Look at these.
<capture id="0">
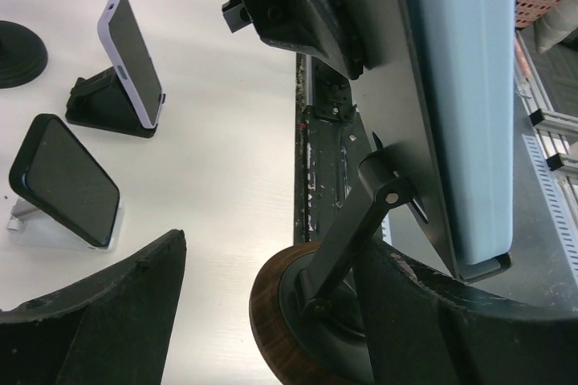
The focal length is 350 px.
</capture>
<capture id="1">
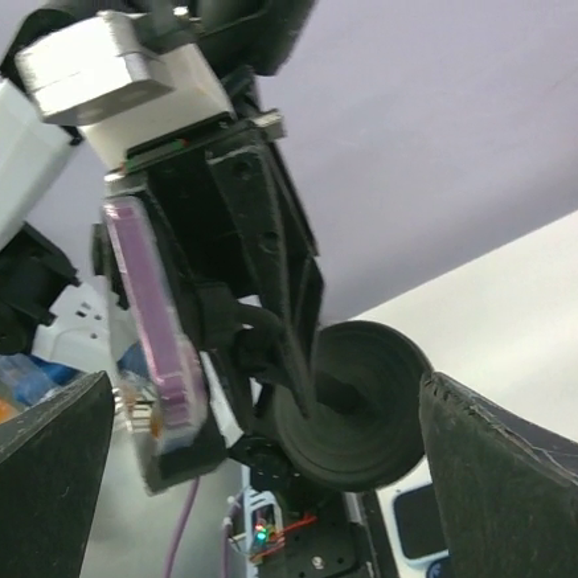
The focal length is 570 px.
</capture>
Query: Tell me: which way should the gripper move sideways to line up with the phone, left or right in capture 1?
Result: left
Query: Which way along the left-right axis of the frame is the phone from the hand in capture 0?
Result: left
